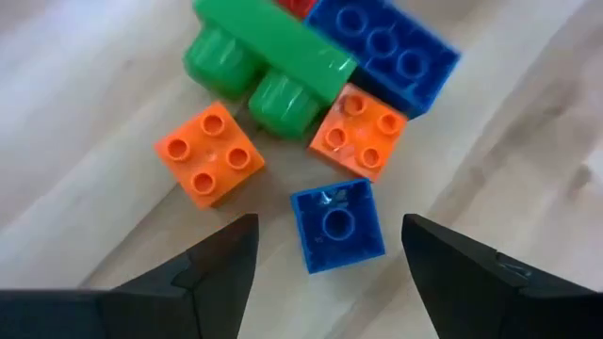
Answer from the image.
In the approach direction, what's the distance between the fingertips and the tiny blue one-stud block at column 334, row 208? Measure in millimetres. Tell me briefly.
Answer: About 12 millimeters.
